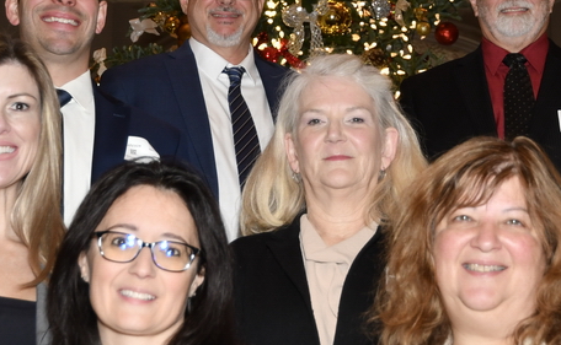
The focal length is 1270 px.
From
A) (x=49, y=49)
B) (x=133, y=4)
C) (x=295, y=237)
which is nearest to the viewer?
(x=295, y=237)

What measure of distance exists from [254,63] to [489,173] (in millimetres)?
2285

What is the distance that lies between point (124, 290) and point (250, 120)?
2.00 m

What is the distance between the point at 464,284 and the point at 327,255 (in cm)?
83

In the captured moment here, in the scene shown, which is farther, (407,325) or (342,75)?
(342,75)

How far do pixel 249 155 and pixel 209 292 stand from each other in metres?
1.77

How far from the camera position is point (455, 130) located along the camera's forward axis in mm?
4283

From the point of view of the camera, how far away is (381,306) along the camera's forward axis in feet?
9.41

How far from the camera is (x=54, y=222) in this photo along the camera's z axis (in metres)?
3.09

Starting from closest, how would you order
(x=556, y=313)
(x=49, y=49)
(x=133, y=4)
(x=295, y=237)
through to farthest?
(x=556, y=313)
(x=295, y=237)
(x=49, y=49)
(x=133, y=4)

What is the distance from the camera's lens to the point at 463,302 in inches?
99.6

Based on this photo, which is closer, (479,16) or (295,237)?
(295,237)

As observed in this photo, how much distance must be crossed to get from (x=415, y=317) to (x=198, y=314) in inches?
18.0

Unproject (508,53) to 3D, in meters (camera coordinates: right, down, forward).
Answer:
(0.80, -0.42, 4.42)

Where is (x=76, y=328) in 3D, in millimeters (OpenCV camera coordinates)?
(-427, 329, 2727)

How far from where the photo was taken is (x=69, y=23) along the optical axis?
4.12 metres

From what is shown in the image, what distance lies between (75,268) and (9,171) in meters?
0.43

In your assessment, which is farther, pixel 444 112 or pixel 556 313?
pixel 444 112

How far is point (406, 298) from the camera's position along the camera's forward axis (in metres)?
2.72

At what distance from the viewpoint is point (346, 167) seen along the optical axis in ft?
11.2

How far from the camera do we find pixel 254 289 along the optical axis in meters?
3.23

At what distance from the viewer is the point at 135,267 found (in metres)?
2.62

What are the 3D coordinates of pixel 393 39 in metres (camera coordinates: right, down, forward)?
(0.53, -0.62, 5.91)
